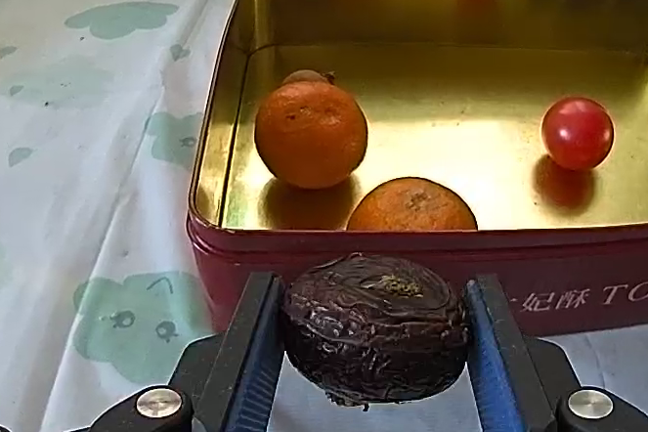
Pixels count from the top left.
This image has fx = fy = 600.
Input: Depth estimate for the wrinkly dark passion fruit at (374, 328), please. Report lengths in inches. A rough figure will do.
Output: 4 inches.
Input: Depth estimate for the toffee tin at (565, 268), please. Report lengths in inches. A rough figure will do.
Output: 6 inches.
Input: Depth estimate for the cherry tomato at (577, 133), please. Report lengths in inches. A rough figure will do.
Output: 9 inches.
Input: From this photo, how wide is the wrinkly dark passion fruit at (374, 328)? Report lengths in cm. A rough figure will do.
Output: 3 centimeters.
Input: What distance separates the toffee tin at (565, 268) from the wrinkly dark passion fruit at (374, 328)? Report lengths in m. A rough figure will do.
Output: 0.08 meters.
